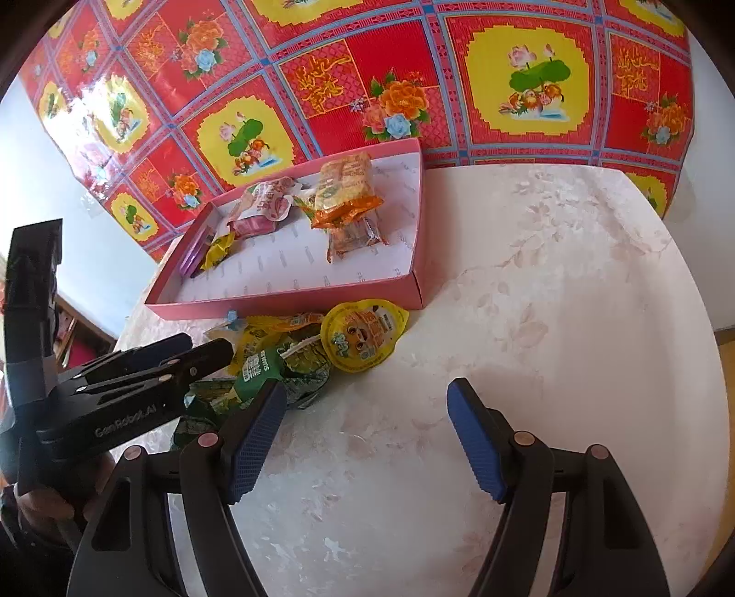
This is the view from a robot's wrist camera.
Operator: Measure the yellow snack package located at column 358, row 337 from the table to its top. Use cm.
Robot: Roughly 2.6 centimeters
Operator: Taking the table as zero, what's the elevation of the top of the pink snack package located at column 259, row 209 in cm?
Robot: Roughly 3.6 centimeters
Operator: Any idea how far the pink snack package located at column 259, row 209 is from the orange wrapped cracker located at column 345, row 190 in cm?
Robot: Roughly 11.2 centimeters
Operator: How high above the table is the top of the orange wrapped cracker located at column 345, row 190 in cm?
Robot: Roughly 5.0 centimeters
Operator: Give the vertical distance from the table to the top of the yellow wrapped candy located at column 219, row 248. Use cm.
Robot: Roughly 2.6 centimeters
